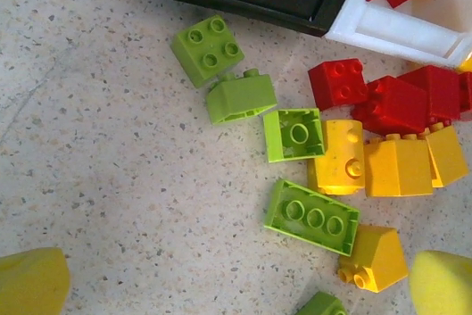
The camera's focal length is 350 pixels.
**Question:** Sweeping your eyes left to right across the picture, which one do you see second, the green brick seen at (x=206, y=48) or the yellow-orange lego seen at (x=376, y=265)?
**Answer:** The yellow-orange lego.

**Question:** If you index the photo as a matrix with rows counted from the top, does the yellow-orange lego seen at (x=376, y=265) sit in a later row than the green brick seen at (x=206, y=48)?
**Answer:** Yes.

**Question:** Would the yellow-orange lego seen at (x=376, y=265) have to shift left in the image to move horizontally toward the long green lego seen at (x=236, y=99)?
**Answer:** Yes.

